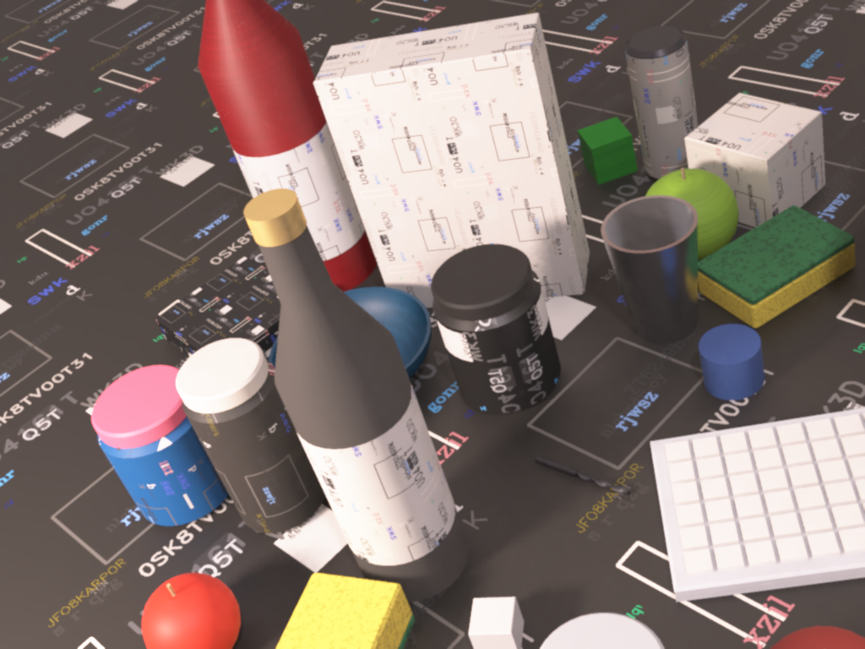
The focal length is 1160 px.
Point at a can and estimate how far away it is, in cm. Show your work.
Location: (661, 96)
Edges: (634, 106), (693, 96)
Span in the image = √((693 − 634)² + (106 − 96)²) = 60 px
Real span ≈ 5.2 cm
Depth = focal length × real span ÷ span in the image = 1160 × 5.2 ÷ 60 = 100.5 cm
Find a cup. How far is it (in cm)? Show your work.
Location: (657, 272)
Edges: (649, 196), (649, 341)
Span in the image = 341 − 196 = 145 px
Real span ≈ 11.3 cm
Depth = focal length × real span ÷ span in the image = 1160 × 11.3 ÷ 145 = 90.4 cm
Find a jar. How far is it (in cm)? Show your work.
Location: (156, 447)
Edges: (126, 374), (185, 523)
Span in the image = √((185 − 126)² + (523 − 374)²) = 160 px
Real span ≈ 12.1 cm
Depth = focal length × real span ÷ span in the image = 1160 × 12.1 ÷ 160 = 87.7 cm
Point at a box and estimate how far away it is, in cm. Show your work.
Location: (456, 150)
Edges: (352, 192), (566, 146)
Span in the image = √((566 − 352)² + (192 − 146)²) = 219 px
Real span ≈ 17.7 cm
Depth = focal length × real span ÷ span in the image = 1160 × 17.7 ÷ 219 = 93.8 cm
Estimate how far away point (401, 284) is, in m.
1.007
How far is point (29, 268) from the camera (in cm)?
125.2
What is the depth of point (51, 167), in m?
1.428
